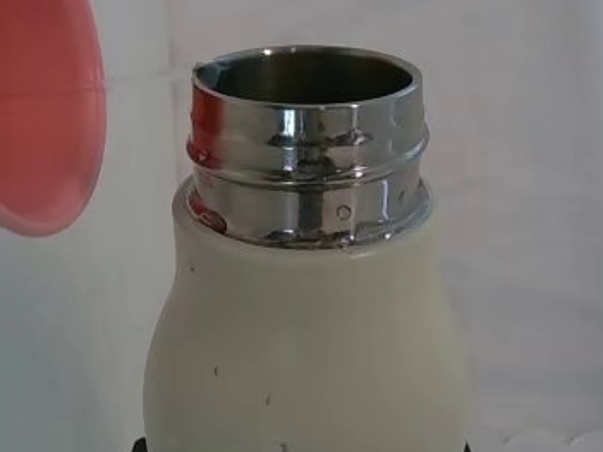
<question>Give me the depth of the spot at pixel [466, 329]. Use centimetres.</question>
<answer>approx. 43 cm</answer>
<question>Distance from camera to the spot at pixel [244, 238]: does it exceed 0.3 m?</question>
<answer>no</answer>
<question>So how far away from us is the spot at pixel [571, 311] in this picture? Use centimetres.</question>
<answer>approx. 42 cm</answer>
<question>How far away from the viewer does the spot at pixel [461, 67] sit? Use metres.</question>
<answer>approx. 0.43 m</answer>
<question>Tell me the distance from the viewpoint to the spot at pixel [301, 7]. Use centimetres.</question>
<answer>approx. 45 cm</answer>
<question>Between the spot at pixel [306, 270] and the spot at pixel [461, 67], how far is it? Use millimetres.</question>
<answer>approx. 357 mm</answer>
